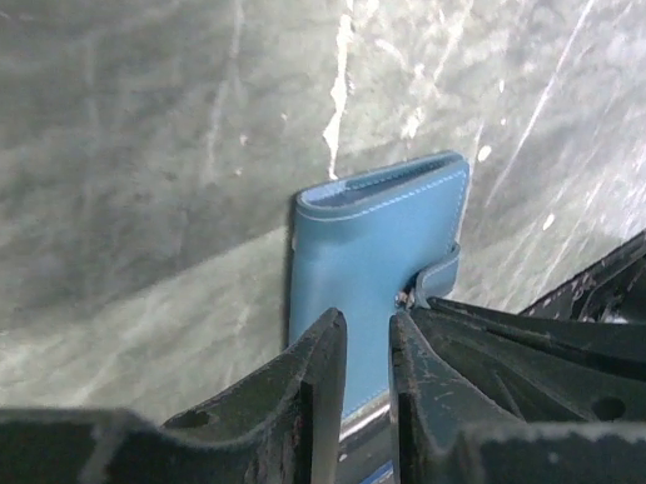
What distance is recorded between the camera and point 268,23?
0.438ft

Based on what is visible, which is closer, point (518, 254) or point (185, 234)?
point (185, 234)

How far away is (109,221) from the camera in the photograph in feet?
0.44

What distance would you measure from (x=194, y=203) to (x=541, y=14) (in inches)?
5.93

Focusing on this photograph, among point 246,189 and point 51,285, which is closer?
point 51,285

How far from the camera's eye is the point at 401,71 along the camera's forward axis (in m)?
0.17

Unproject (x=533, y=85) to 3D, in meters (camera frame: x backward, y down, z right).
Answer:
(-0.223, -0.067, 0.090)

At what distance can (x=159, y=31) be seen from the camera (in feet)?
0.39

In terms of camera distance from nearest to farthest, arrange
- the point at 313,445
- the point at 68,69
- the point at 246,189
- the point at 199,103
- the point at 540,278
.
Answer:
the point at 313,445
the point at 68,69
the point at 199,103
the point at 246,189
the point at 540,278

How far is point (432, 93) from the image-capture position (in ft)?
0.60

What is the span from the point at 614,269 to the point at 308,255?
36.4 cm

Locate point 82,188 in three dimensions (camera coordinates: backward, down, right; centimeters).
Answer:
(-12.6, -1.2, -5.3)

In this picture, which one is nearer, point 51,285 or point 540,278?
point 51,285

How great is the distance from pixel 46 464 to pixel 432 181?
0.17 m

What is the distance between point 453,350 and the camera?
0.615 ft

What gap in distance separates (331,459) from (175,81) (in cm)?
9.2

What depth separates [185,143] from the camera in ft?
0.45

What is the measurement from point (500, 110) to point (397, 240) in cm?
7.6

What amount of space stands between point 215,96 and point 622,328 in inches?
5.44

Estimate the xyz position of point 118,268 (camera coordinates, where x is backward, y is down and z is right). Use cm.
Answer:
(-14.3, 0.7, -5.1)

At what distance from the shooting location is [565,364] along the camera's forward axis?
0.518 ft

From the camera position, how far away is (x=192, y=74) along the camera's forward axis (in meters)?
0.13

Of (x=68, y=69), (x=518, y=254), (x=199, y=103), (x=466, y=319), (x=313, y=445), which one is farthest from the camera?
(x=518, y=254)
